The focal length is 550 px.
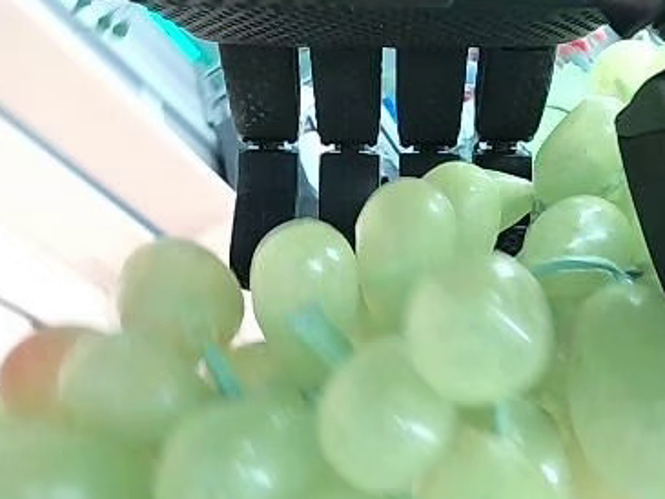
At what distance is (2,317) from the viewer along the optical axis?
1.166 feet

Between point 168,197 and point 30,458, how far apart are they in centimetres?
36.8

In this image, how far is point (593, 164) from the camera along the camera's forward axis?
3.62 inches

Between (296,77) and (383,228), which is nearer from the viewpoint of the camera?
(383,228)

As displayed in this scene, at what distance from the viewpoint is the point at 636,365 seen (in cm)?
7.0

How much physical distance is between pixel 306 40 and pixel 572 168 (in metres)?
0.05

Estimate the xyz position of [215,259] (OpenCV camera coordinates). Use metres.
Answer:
(-0.019, 0.001, 0.092)

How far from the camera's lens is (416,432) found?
0.218 feet

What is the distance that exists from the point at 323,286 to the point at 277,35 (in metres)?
0.04

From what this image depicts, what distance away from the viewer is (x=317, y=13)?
3.14 inches

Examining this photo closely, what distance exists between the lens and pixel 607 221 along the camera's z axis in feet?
0.27

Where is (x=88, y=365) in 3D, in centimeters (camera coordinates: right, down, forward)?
(-3.2, 1.5, 7.8)

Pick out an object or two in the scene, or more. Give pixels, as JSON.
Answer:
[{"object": "grapes", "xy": [390, 434]}]

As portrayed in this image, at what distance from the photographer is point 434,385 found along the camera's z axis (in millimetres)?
69

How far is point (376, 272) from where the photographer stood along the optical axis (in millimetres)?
82

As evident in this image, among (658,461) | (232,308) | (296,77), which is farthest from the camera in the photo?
(296,77)

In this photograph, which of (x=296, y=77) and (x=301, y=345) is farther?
(x=296, y=77)
